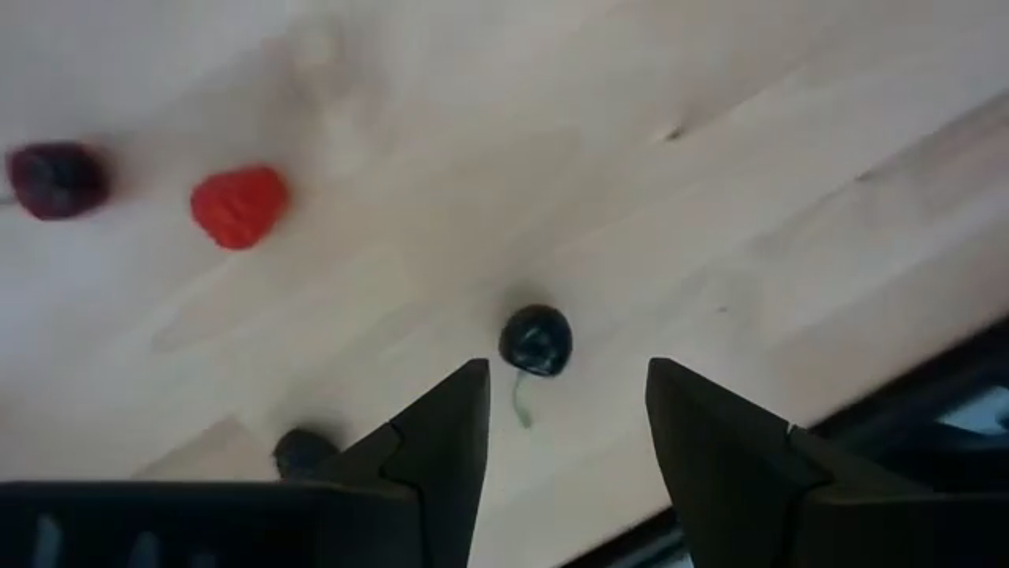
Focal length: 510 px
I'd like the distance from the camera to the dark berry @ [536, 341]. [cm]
18.3 cm

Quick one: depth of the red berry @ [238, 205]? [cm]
16.2 cm

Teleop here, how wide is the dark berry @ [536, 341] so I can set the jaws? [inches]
1.0 in

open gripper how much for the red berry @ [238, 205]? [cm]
3.0 cm

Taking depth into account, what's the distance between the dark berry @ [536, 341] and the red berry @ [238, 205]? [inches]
4.3 in

